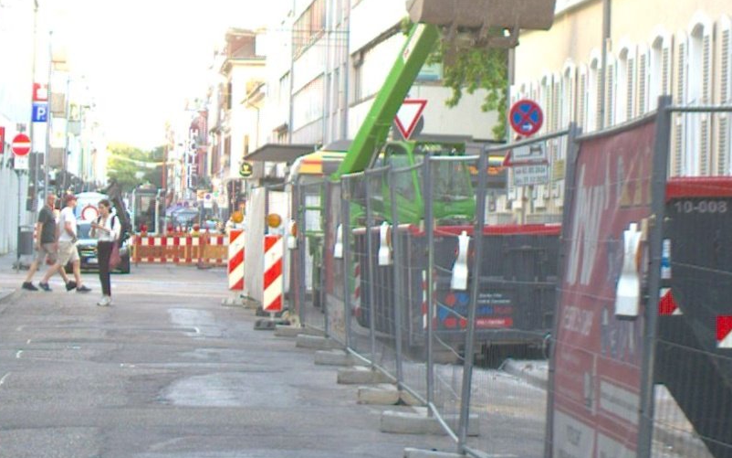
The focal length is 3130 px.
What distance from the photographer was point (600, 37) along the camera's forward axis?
49560mm

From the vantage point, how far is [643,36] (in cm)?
4498

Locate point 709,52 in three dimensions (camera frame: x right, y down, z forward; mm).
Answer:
(4274, -2179, 39333)

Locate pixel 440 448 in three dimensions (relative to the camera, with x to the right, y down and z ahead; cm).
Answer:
(53, 155, 2235)

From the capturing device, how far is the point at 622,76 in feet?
155

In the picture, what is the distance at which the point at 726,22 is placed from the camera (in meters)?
38.4

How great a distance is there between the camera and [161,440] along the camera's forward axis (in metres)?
22.2

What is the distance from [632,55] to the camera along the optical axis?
151ft

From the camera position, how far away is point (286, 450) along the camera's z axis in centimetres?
2137

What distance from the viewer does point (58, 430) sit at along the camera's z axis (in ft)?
75.9

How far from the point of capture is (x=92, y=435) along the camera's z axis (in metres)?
22.9
